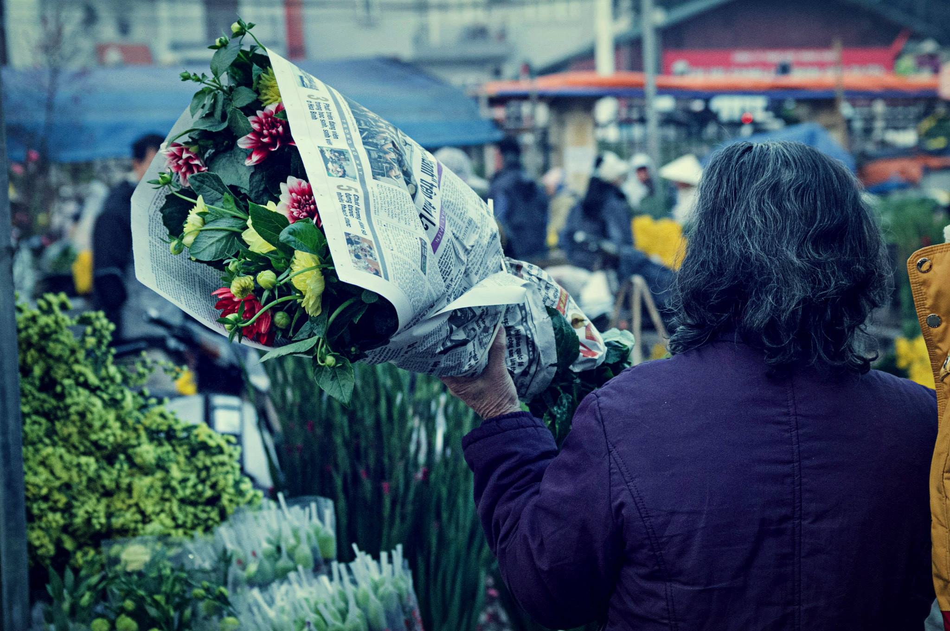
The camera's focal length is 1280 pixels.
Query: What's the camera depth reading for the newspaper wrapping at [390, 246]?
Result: 1.54 m
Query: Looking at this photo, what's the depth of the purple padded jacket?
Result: 1.50 m
